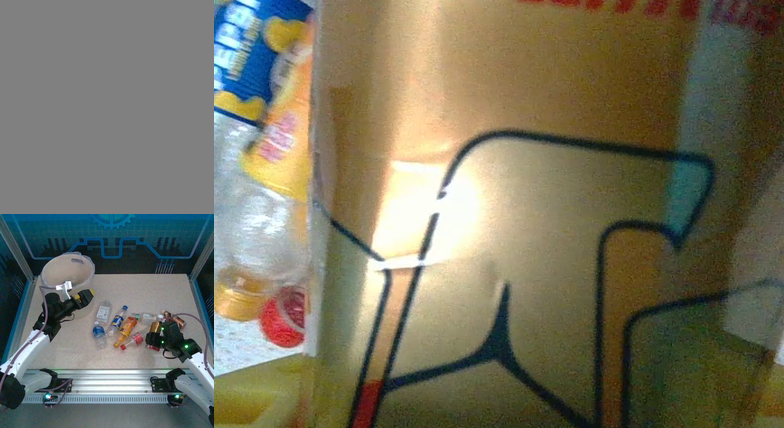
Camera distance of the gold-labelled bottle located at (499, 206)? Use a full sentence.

The z-distance from the camera to the gold-labelled bottle located at (499, 206) is 0.052 meters.

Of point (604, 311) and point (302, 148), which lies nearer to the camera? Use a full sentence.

Depth-wise, of point (604, 311) and point (302, 148), the nearer is point (604, 311).

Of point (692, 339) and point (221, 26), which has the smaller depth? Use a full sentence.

Checking point (692, 339) against point (221, 26), the one with less depth is point (692, 339).

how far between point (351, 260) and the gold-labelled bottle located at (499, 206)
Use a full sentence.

Measured point to point, point (351, 260) and the gold-labelled bottle located at (499, 206) are 0.021 meters apart.

